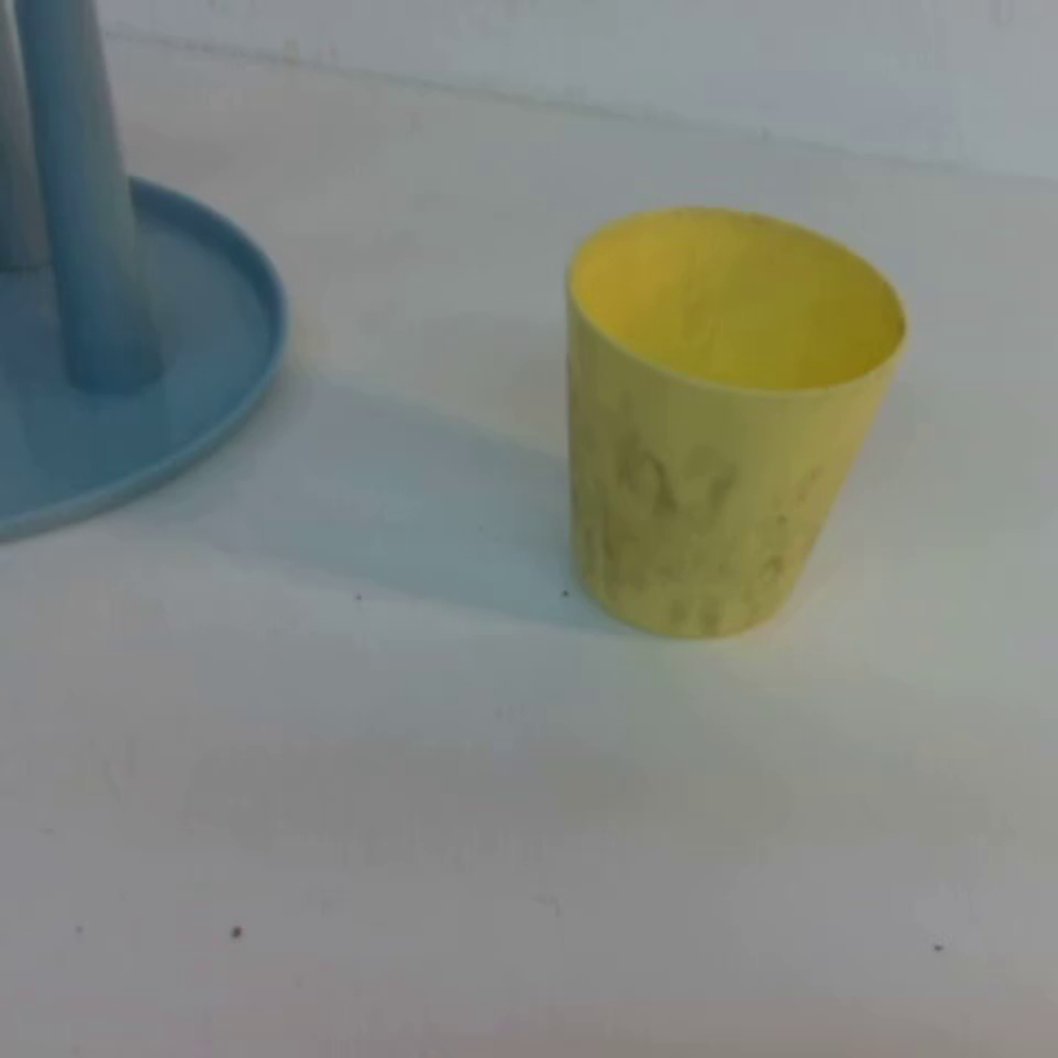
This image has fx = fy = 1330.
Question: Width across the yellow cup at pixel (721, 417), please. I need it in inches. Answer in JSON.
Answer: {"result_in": 2.7}

